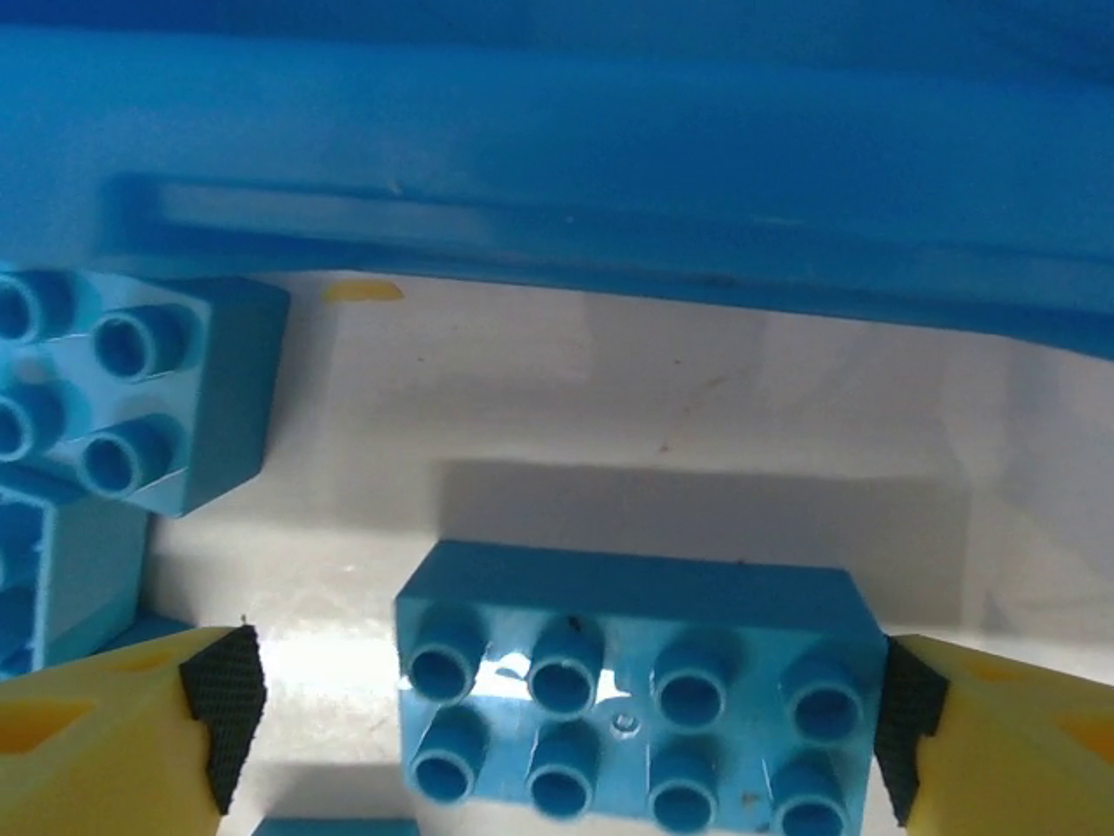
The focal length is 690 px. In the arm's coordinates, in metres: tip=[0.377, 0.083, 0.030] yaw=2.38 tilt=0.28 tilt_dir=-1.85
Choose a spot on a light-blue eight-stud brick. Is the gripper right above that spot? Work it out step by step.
Light-blue eight-stud brick: pixel (636, 690)
Spot straight below the gripper: (563, 662)
Error right in the picture ≈ 0.011 m
Error up in the picture ≈ -0.002 m
Picture right, in the arm's axes = (cos(yaw), sin(yaw)) = (cos(2.38), sin(2.38)) = (-0.724, 0.690)
Picture up, in the arm's axes = (-sin(yaw), cos(yaw)) = (-0.690, -0.724)
Move = error right × picture right + error up × picture up = 0.011 × (-0.724, 0.690) + (-0.002) × (-0.690, -0.724) = (-0.007, 0.009) m
New position = tip + move = (0.377, 0.083) + (-0.007, 0.009) = (0.370, 0.092) m
Length of the move = √((-0.007)² + 0.009²) = 0.011 m
Lined up (within 0.02 m)? 0.011 < 0.02, so yes
